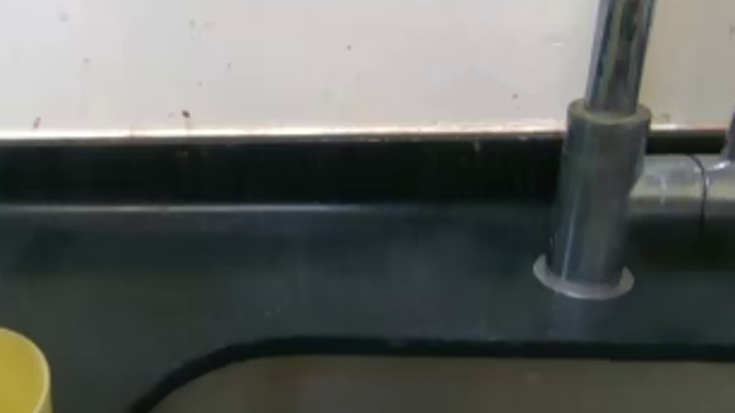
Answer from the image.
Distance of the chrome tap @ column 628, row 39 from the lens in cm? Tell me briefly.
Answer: Depth: 37.0 centimetres.
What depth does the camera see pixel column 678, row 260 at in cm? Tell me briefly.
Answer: Roughly 42.6 centimetres.
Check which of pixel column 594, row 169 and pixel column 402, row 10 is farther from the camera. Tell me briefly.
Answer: Pixel column 402, row 10 is further away.
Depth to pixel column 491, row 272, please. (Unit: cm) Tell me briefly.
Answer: Somewhere near 41.2 centimetres.
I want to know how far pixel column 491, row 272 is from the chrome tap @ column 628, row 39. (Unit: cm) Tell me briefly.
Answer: Somewhere around 12.6 centimetres.
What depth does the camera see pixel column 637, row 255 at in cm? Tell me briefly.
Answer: About 42.9 centimetres from the camera.
